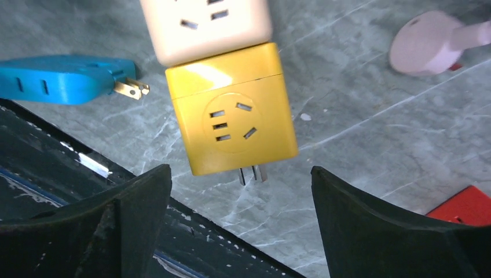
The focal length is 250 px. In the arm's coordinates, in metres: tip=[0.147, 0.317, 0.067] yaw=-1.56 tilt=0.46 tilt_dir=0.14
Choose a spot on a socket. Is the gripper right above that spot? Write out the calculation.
Socket: pixel (230, 105)
Going straight down, the gripper lands at: (247, 132)
Gap right in the picture ≈ -0.004 m
Gap up in the picture ≈ 0.041 m
Picture right, in the arm's axes = (cos(yaw), sin(yaw)) = (cos(-1.56), sin(-1.56)) = (0.011, -1.000)
Picture up, in the arm's axes = (-sin(yaw), cos(yaw)) = (1.000, 0.011)
Move = gap right × picture right + gap up × picture up = -0.004 × (0.011, -1.000) + 0.041 × (1.000, 0.011) = (0.041, 0.004) m
New position = tip + move = (0.147, 0.317) + (0.041, 0.004) = (0.188, 0.321) m
Distance to move = √(0.041² + 0.004²) = 0.041 m
Lined up (within 0.02 m)? 0.041 ≥ 0.02, so no
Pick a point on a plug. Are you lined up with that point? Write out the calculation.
Plug: pixel (200, 29)
Going straight down, the gripper lands at: (247, 132)
Gap right in the picture ≈ -0.016 m
Gap up in the picture ≈ 0.077 m
Picture right, in the arm's axes = (cos(yaw), sin(yaw)) = (cos(-1.56), sin(-1.56)) = (0.011, -1.000)
Picture up, in the arm's axes = (-sin(yaw), cos(yaw)) = (1.000, 0.011)
Move = gap right × picture right + gap up × picture up = -0.016 × (0.011, -1.000) + 0.077 × (1.000, 0.011) = (0.077, 0.017) m
New position = tip + move = (0.147, 0.317) + (0.077, 0.017) = (0.224, 0.334) m
Distance to move = √(0.077² + 0.017²) = 0.079 m
Lined up (within 0.02 m)? 0.079 ≥ 0.02, so no
